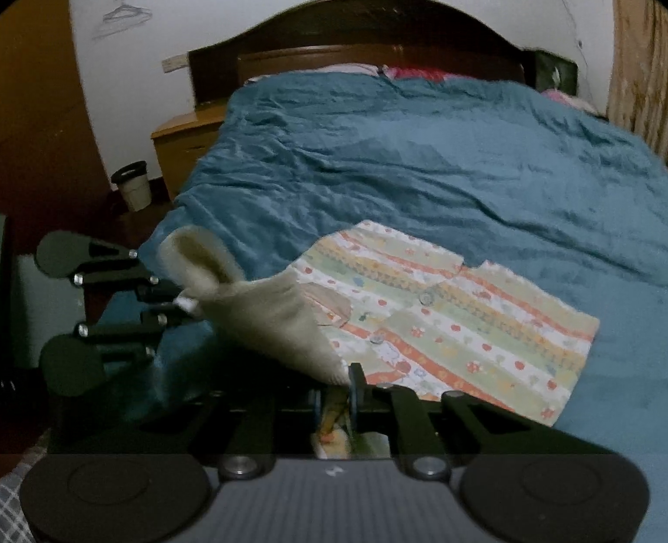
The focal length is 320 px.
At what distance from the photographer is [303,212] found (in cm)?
51.3

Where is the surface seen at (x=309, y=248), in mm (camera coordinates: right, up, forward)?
(-33, 31, 431)

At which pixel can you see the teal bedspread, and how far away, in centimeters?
(421, 166), 62.0 centimeters

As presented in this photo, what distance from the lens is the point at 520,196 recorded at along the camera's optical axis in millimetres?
508

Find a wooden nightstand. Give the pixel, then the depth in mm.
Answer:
(187, 136), 1451 mm

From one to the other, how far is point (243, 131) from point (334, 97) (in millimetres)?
493

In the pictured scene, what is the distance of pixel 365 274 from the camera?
1.181ft

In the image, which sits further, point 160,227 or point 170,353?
point 160,227

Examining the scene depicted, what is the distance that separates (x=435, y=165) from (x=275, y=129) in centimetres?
55.6

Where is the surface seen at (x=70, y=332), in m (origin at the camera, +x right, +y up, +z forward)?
(-0.172, -0.036, 0.155)

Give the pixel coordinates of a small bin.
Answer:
(133,186)

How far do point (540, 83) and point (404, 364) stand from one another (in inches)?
91.69

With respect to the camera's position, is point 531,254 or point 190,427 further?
point 531,254

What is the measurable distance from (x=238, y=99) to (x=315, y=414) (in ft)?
5.27

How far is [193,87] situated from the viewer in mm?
1585

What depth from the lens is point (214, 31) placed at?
1.41 m

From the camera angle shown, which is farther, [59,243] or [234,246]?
[234,246]

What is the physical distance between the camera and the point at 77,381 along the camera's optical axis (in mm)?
143

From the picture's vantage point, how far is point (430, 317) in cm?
28.9

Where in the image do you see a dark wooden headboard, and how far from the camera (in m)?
(378, 45), 1.499 m

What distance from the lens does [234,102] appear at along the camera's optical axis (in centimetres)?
135.7
